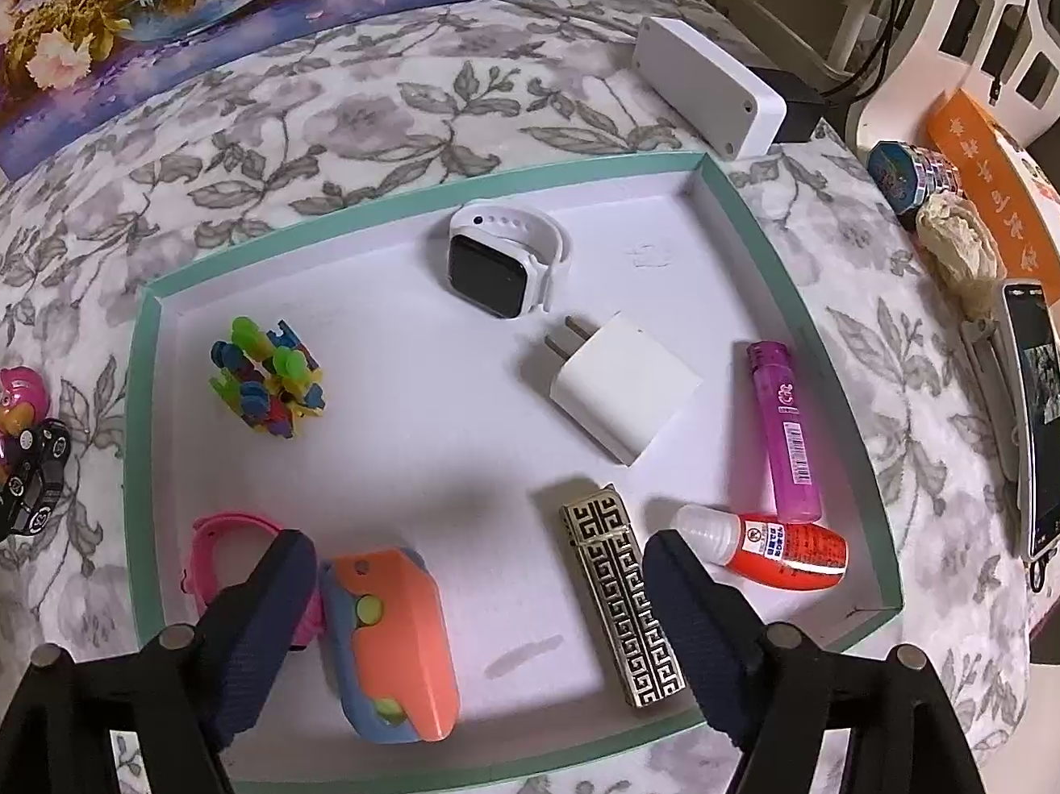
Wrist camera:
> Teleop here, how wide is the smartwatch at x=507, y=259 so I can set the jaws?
A gripper closing on the smartwatch at x=507, y=259 needs an opening of about 0.048 metres.
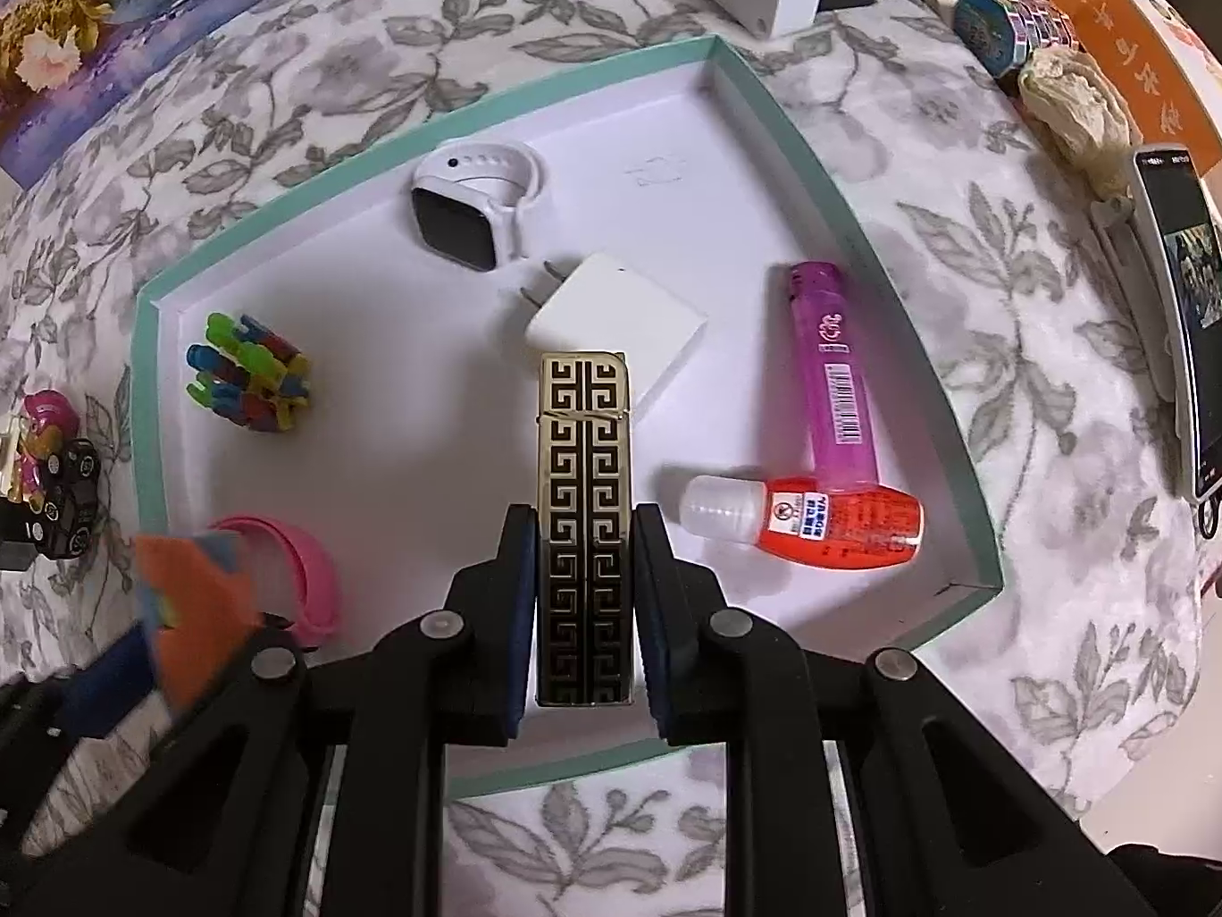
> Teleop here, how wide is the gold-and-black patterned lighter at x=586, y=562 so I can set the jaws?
A gripper closing on the gold-and-black patterned lighter at x=586, y=562 needs an opening of about 0.019 metres.
